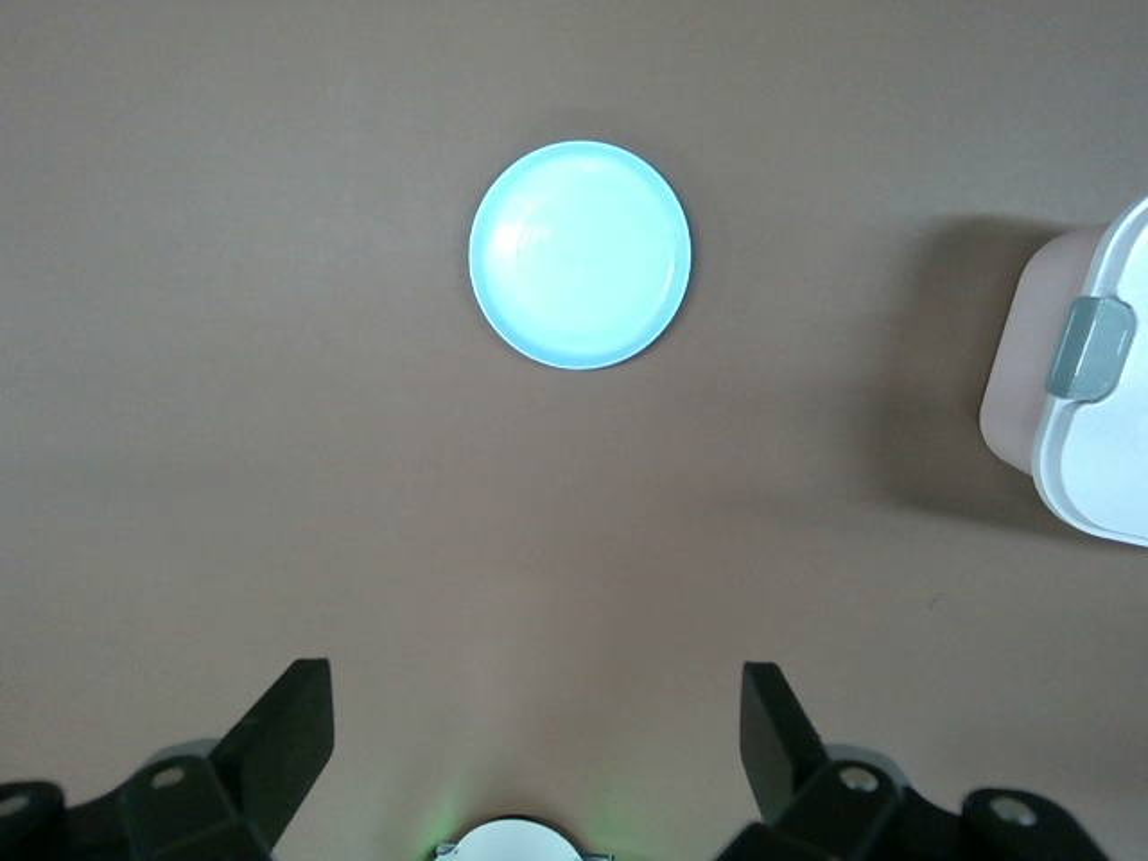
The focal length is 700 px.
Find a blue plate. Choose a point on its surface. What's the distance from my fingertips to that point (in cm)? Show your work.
Where the fingertips would meet: pixel (536, 701), depth ≈ 16.4 cm
Blue plate: pixel (580, 237), depth ≈ 58.5 cm
Ahead = object depth - fingertip depth = 58.5 - 16.4 = 42.1 cm
Right of the fingertips ≈ 1.1 cm
Down from the fingertips ≈ -23.1 cm
Total distance = √(ahead² + right² + down²) = √(42.1² + 1.1² + (-23.1)²) = 48.0 cm
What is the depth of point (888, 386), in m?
0.60
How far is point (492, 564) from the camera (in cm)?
65.7
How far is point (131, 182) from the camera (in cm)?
60.4
